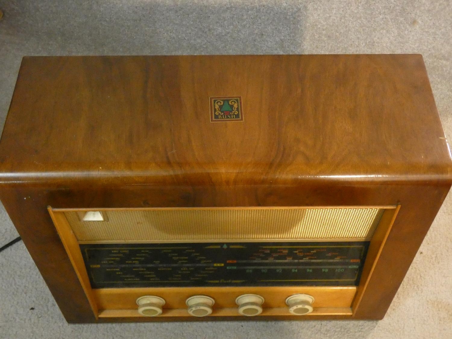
the cream plastic knob seen at column 150, row 305 observed depth (cm): 106.4
the bush logo badge distance from lens (cm): 91.4
pixel column 133, row 270 camera distance (cm): 102.4
real distance the bush logo badge seen at column 226, row 109 to the cream plastic knob seen at column 150, row 305 (cm): 32.9
pixel column 102, row 155 camera distance (cm): 87.9
range the light wood trim seen at column 212, row 207 to the gold mesh speaker cloth seen at column 227, row 223 (cm): 6.4
depth of the light wood trim seen at column 212, row 207 (cm): 89.6
